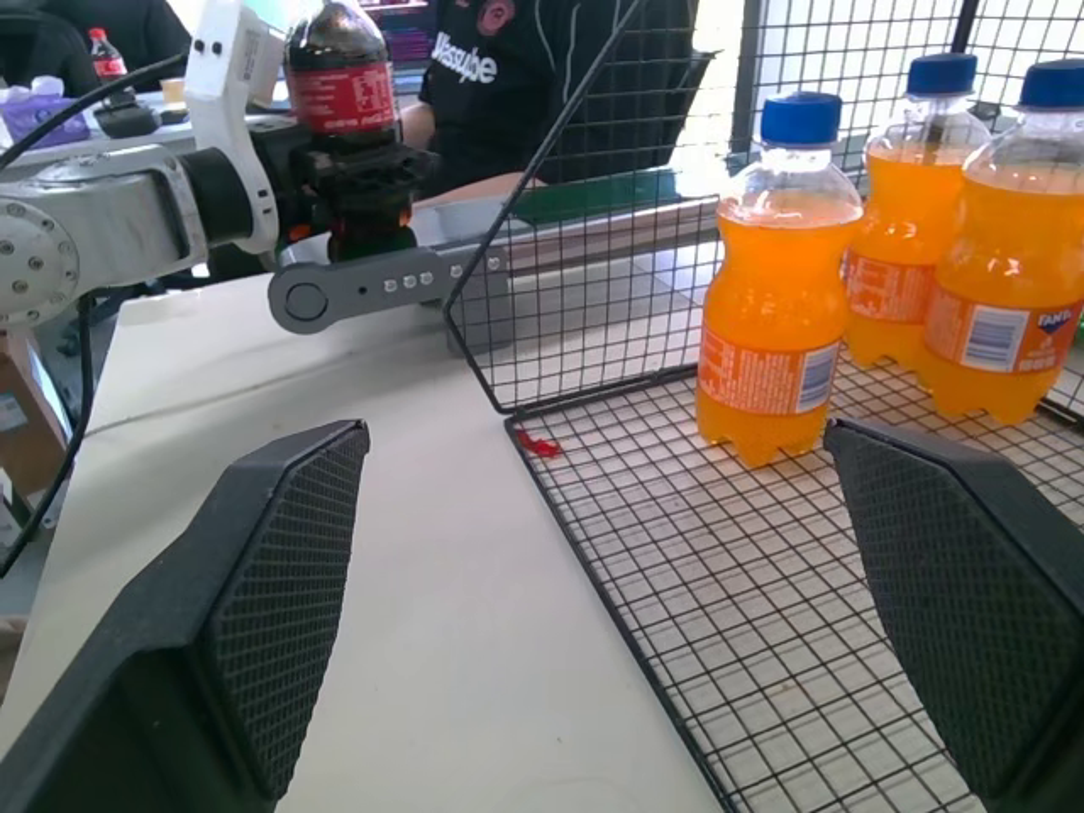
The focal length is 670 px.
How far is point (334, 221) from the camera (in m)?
0.390
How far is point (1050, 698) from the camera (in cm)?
6.0
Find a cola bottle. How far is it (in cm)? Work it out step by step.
Position in the image: (336, 49)
Endpoints: (288, 81), (389, 69)
Size in pixels = sqrt((389 - 288)**2 + (81 - 69)**2) = 102 px
True size ~ 5.6 cm
Depth = focal length * true size / size in pixels = 670 * 5.6 / 102 = 36.8 cm
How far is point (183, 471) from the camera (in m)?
0.349
